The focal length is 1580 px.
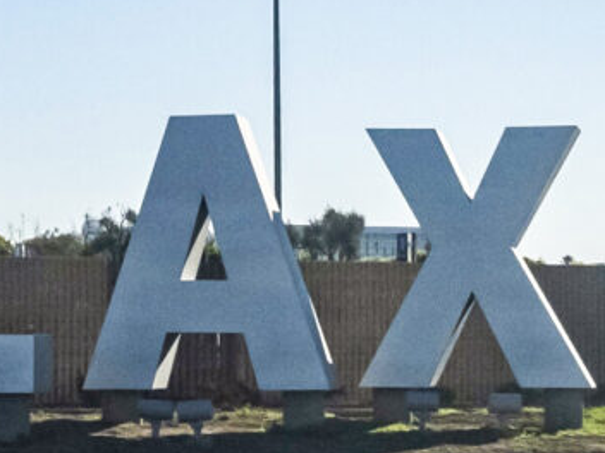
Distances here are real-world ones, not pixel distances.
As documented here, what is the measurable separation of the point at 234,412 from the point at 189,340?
8.74ft

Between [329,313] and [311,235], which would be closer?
[329,313]

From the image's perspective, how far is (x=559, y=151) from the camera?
22558 millimetres

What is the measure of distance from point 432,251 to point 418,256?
1598cm

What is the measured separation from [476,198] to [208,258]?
784cm

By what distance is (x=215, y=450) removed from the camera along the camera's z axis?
19745 mm

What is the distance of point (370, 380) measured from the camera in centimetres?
2299

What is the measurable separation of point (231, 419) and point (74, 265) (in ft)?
15.9

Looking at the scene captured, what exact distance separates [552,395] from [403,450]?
10.6 ft

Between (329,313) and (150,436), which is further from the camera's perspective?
(329,313)

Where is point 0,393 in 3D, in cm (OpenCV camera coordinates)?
(-398, 221, 2079)

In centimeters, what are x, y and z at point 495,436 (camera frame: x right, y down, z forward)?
(261, 284, 2161)

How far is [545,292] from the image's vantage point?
29.2m

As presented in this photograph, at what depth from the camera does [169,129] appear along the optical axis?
73.1ft

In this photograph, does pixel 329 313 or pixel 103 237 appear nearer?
pixel 329 313

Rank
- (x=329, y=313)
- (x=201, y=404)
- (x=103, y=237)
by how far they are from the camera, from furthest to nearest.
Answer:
(x=103, y=237), (x=329, y=313), (x=201, y=404)

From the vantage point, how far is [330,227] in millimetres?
57533

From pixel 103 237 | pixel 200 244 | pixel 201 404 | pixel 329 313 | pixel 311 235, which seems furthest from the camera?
pixel 311 235

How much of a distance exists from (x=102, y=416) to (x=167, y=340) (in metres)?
1.60

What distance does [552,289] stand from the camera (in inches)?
1150

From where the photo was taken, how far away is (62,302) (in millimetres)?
26939

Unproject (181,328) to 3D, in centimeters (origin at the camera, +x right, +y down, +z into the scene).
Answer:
(-169, 143, 2208)

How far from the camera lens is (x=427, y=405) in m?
22.0
